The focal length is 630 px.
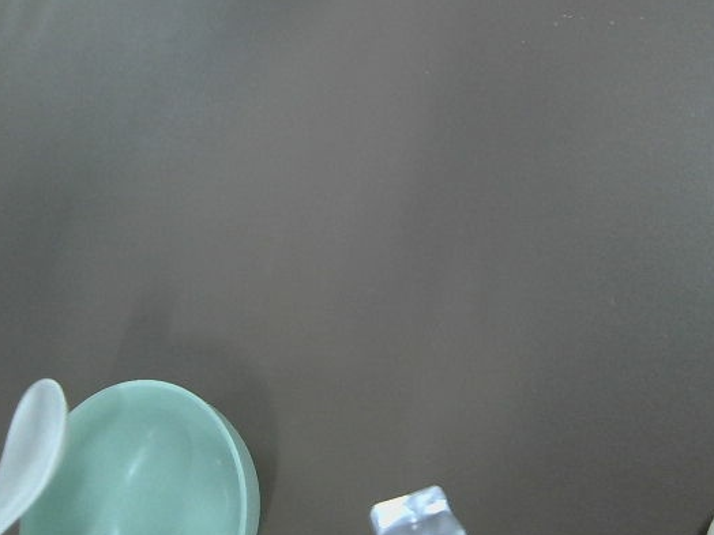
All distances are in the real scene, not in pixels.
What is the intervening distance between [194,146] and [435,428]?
0.261m

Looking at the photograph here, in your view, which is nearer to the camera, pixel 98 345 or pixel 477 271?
pixel 477 271

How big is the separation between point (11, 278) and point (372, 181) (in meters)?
0.282

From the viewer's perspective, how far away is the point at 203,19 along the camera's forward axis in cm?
48.9

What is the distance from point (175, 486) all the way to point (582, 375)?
0.785 feet

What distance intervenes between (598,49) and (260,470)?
32.1 cm

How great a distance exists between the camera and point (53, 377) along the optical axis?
43.4 centimetres

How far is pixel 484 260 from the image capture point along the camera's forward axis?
360 millimetres

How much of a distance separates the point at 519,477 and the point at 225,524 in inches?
6.50

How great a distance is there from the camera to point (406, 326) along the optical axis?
1.193ft

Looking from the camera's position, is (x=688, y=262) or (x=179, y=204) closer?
(x=688, y=262)

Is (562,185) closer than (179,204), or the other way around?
(562,185)

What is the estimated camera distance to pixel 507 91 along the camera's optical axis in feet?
1.270

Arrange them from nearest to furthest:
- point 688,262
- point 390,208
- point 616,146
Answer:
1. point 688,262
2. point 616,146
3. point 390,208

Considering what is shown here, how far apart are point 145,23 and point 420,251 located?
0.308 m

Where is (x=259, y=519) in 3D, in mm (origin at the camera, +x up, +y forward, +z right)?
(-142, 358, -55)

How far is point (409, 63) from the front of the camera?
416mm

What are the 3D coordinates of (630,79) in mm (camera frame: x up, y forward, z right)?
(110, 364, 160)

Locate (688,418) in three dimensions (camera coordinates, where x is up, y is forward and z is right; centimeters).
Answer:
(-7.4, 30.3, 16.3)

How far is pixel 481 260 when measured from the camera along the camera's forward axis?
36.1cm

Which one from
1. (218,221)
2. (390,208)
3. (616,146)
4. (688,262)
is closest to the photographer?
(688,262)

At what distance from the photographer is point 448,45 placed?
0.411 metres

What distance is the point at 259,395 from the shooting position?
0.381 meters
